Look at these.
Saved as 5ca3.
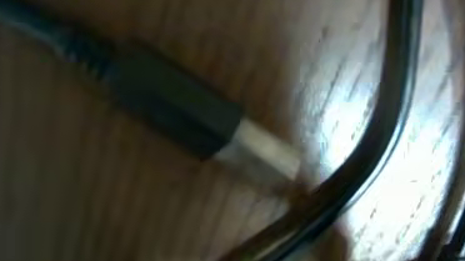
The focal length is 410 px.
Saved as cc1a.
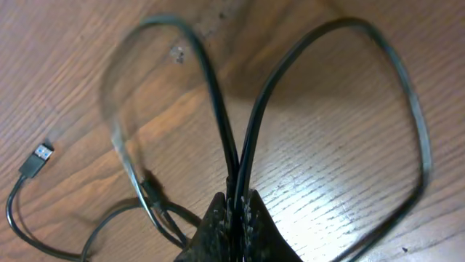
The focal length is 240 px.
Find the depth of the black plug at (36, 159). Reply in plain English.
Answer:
About 0.232 m.
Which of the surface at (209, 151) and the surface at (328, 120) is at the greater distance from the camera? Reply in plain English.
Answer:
The surface at (209, 151), by depth.
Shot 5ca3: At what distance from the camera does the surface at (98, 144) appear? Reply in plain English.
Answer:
Estimated at 0.081 m.
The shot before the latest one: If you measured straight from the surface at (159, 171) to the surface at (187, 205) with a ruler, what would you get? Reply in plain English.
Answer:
Approximately 0.010 m.
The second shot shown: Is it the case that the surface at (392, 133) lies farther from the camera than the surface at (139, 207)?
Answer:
No.
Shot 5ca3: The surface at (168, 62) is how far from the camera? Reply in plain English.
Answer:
Somewhere near 0.076 m.
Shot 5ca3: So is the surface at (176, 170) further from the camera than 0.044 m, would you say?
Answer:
Yes.
